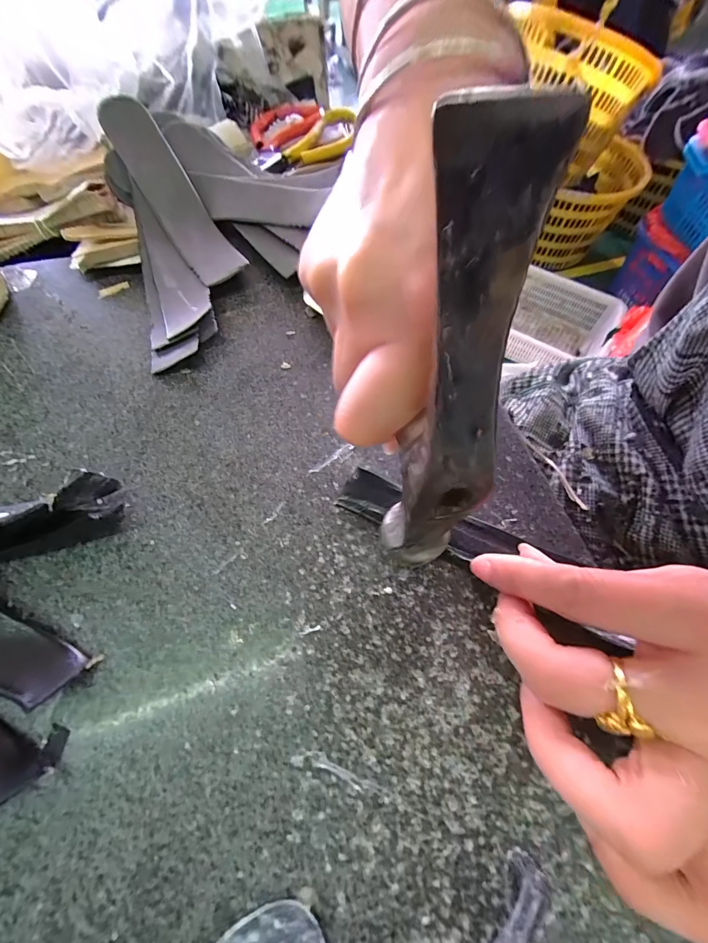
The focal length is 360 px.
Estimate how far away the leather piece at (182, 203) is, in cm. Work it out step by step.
Opposite edges: (109, 99), (228, 280)
True span: about 15.8 cm
Apparent span = sqrt((228 - 109)^2 + (280 - 99)^2) = 217 px
Distance from the camera = focal length * true span / apparent span = 360 * 15.8 / 217 = 26.2 cm
